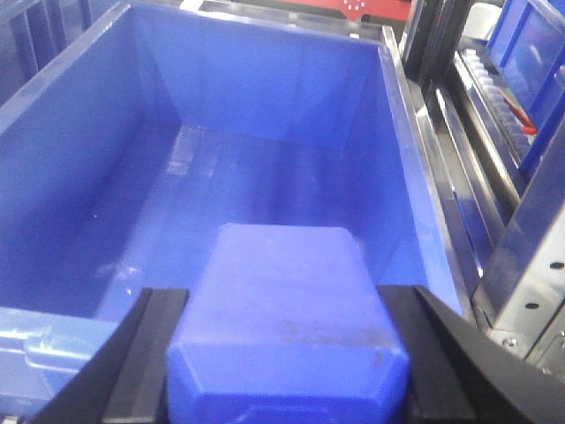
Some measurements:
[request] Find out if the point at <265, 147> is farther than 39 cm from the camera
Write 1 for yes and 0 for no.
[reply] 1
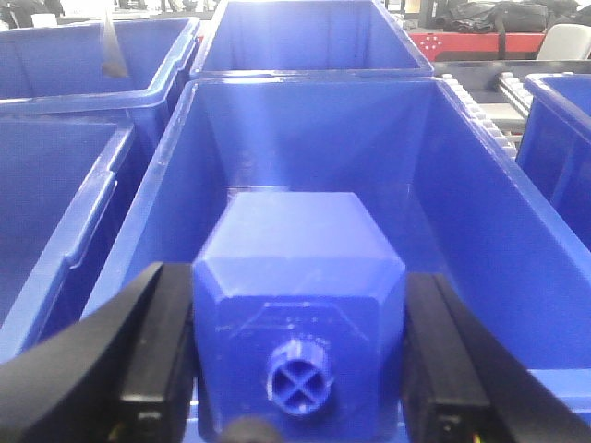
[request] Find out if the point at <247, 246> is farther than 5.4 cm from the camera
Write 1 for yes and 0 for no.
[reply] 1
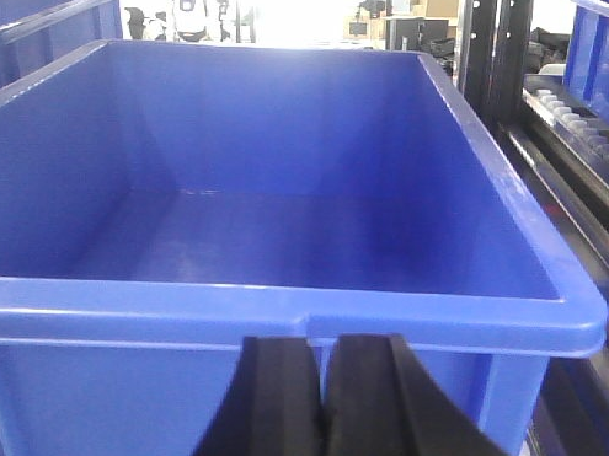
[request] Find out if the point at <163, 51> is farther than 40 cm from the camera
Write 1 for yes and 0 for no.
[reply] 1
